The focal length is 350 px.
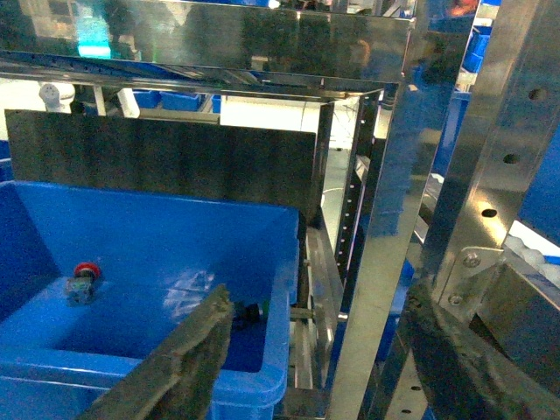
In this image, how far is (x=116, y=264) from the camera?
1.947ft

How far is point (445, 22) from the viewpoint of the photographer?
0.199 m

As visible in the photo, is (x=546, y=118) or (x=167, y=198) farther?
(x=167, y=198)

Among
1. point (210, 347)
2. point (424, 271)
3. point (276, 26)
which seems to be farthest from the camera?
point (424, 271)

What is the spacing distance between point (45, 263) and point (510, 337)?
67.5cm

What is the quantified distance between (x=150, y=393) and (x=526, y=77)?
29.7 centimetres

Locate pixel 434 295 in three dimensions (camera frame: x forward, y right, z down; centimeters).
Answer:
(34.8, 15.0, 7.8)

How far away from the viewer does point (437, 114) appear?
0.742 feet

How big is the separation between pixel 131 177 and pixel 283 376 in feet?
1.420

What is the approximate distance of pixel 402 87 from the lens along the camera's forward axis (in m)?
0.218

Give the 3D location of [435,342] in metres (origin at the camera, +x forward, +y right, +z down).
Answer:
(0.082, 0.036, 0.029)

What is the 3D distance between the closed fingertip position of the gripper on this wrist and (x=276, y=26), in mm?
163

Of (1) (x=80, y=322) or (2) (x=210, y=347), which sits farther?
(1) (x=80, y=322)

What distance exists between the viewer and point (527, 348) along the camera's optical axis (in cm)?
28.1

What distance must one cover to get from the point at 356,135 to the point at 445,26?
67.9cm

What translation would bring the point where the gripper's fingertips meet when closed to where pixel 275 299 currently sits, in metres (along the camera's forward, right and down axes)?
(0.215, -0.016, 0.051)

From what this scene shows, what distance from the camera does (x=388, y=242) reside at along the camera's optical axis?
279 millimetres

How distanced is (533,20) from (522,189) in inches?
4.92

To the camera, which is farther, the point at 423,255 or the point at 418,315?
the point at 423,255

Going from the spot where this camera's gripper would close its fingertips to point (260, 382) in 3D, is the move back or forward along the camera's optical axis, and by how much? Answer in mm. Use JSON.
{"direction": "forward", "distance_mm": 132}

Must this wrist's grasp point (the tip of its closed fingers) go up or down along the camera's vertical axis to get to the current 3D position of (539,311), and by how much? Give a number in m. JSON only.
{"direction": "down", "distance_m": 0.051}

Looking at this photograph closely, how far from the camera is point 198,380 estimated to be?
75mm

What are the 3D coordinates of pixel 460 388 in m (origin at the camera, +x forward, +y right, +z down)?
(0.073, 0.037, 0.036)

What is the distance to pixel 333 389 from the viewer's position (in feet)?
1.213

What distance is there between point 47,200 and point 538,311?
0.650 m

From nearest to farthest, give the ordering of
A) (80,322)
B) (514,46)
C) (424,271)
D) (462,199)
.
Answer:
(514,46), (462,199), (424,271), (80,322)

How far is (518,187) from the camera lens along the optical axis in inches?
11.26
